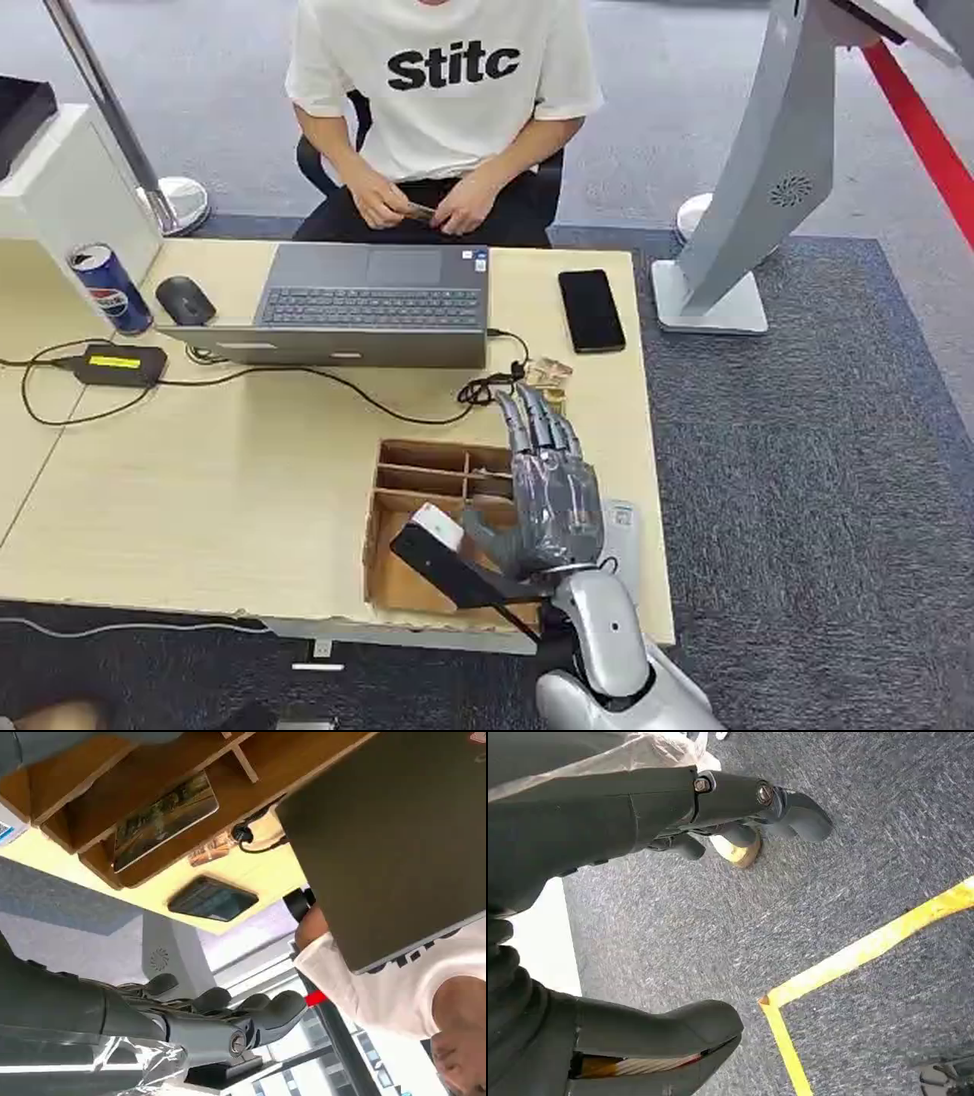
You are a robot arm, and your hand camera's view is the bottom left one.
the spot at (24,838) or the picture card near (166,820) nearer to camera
The picture card near (166,820).
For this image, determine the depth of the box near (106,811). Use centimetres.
17.4 centimetres.
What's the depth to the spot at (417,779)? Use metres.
0.290 metres.
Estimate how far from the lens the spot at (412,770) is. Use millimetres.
299 millimetres.
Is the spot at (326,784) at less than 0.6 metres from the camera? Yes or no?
Yes.
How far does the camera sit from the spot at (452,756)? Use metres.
0.282 metres.
